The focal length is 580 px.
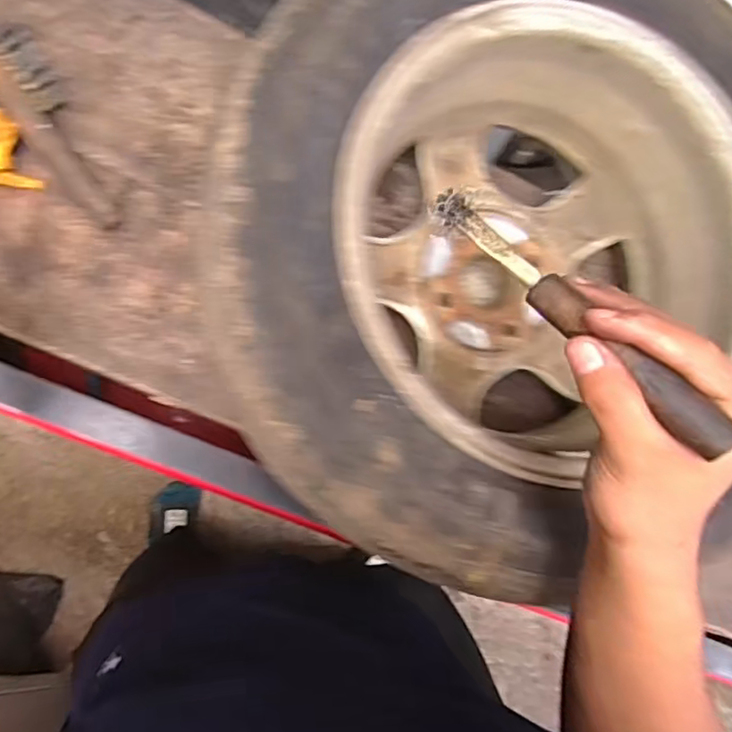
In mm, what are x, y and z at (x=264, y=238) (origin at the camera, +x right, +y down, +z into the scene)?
(-69, -79, 368)

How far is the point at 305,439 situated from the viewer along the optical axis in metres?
0.364

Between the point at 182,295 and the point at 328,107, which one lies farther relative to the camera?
the point at 182,295

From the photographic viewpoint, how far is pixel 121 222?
0.479 metres

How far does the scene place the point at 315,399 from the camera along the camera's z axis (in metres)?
0.361

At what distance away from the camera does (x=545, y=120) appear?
55.9 cm

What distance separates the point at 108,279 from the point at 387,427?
28.0 cm

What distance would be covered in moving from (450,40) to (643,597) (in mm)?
380

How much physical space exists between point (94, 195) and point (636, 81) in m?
0.448

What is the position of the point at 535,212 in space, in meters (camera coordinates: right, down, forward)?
(0.150, -0.141, 0.593)

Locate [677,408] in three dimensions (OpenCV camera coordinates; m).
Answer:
(0.126, 0.020, 0.269)

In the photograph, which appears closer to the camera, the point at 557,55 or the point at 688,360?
the point at 688,360

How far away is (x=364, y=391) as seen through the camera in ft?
1.249

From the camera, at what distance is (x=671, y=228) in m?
0.563

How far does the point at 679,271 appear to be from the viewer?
0.563 m

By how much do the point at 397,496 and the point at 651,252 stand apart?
36.0 cm

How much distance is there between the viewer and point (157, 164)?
20.03 inches

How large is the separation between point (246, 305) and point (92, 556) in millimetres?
1102

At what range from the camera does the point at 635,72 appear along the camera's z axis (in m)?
0.519

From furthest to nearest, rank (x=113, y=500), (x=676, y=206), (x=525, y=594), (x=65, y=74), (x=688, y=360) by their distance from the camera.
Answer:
(x=113, y=500) → (x=676, y=206) → (x=65, y=74) → (x=525, y=594) → (x=688, y=360)

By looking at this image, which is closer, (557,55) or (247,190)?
(247,190)

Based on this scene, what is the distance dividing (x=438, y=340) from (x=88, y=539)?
1048 millimetres

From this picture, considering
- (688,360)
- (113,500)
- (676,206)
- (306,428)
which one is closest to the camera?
(688,360)
